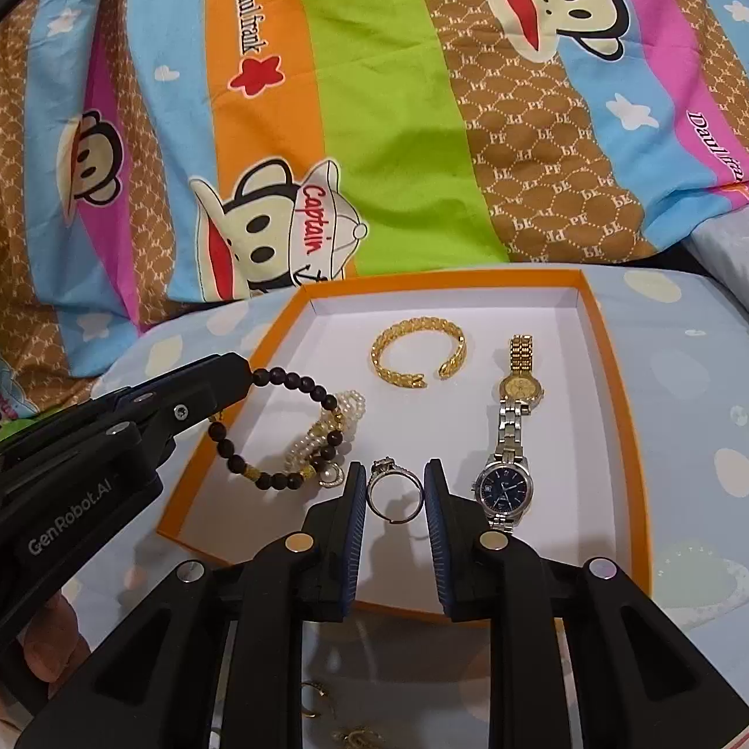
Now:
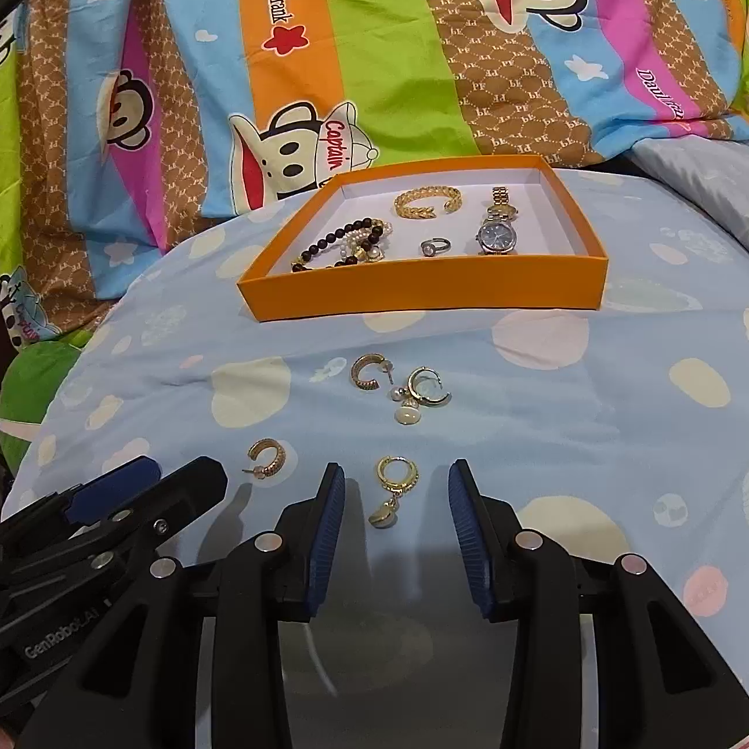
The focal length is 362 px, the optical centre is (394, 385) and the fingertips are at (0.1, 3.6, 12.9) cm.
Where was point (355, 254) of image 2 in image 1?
[302, 473]
